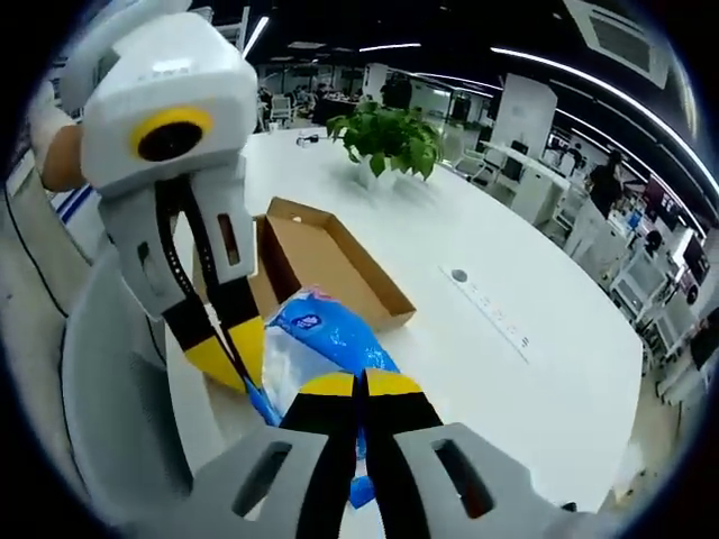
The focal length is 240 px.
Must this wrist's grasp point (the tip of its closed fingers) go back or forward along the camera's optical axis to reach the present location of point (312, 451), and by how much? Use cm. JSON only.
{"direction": "back", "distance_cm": 8.0}

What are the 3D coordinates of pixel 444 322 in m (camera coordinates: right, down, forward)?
(0.150, 0.104, 0.399)

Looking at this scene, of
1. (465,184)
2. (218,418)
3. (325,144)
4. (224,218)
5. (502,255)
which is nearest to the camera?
(224,218)

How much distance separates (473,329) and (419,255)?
0.703 feet

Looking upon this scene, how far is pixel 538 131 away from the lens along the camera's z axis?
3.481 meters

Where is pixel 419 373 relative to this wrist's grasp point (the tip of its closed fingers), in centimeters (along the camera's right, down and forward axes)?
(7.7, 10.9, 19.7)

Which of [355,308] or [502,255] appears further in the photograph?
[502,255]

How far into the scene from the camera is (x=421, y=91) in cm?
499.0

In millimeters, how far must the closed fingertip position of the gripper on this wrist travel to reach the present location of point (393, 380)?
37

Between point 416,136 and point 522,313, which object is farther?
point 416,136

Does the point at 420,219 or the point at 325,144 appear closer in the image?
the point at 420,219

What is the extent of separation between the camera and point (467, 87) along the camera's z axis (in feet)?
13.973

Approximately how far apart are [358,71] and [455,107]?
2.876 m

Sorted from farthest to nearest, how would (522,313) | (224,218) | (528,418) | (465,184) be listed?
1. (465,184)
2. (522,313)
3. (528,418)
4. (224,218)

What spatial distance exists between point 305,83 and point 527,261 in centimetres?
689.4

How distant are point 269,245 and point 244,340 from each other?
35.9cm

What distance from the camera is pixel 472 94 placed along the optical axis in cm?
430.7

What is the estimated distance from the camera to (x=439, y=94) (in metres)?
4.780

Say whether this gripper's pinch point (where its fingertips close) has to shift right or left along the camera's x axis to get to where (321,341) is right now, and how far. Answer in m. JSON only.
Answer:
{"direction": "left", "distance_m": 0.034}

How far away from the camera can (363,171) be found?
0.747 metres

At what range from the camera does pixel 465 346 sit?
0.365 meters

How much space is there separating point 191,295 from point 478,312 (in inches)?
18.21

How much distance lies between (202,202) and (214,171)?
0.017 metres

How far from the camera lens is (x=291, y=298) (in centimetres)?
16.8

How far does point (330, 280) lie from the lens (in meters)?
0.373

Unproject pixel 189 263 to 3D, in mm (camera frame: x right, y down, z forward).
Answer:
(-384, -4, 430)

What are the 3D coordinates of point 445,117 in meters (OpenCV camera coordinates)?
(2.182, -3.813, 4.978)
